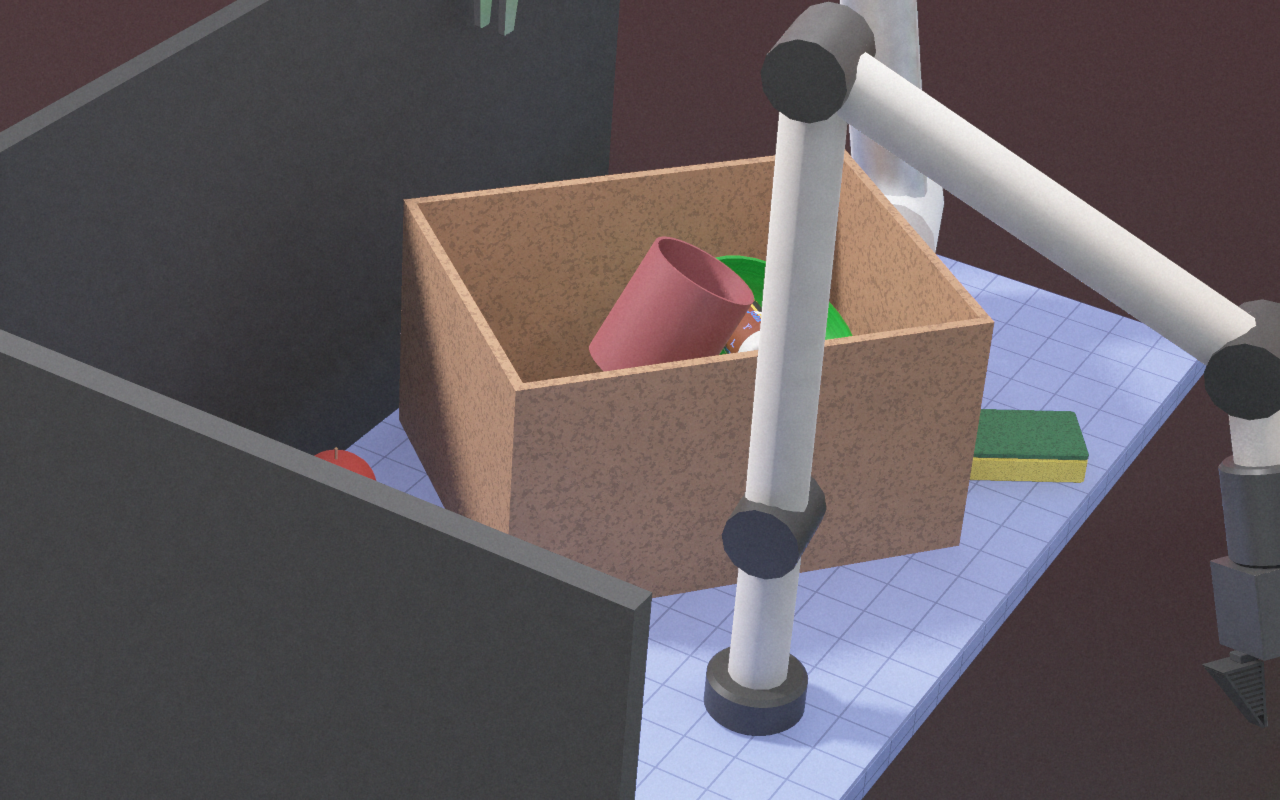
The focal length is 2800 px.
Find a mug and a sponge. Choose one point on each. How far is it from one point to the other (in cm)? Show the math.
Mug: at (672, 309), depth ≈ 216.5 cm
Sponge: at (1029, 447), depth ≈ 241.6 cm
Gap across the image ≈ 33.1 cm
Depth gap = 241.6 - 216.5 = 25.1 cm
Distance = sqrt(gap across the image^2 + depth gap^2) = sqrt(33.1^2 + 25.1^2) = 41.5 cm
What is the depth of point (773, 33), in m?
4.656
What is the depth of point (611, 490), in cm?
217.6
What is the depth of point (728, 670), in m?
2.122
